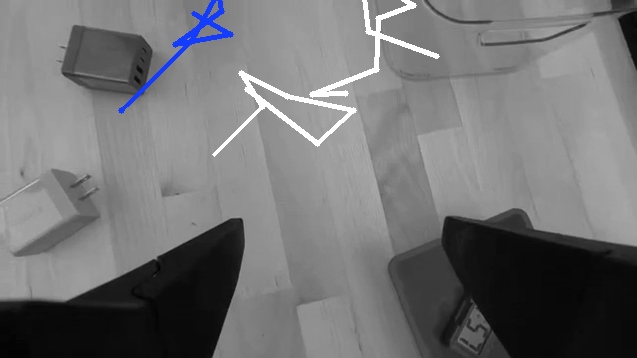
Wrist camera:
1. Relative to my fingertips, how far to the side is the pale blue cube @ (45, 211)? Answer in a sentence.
Compared with the fingertips, the pale blue cube @ (45, 211) sits off to the side by 220 millimeters to the left.
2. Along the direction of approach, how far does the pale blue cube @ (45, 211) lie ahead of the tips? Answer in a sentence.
Projected onto the approach axis, the distance from the fingertips to the pale blue cube @ (45, 211) comes to 125 millimeters.
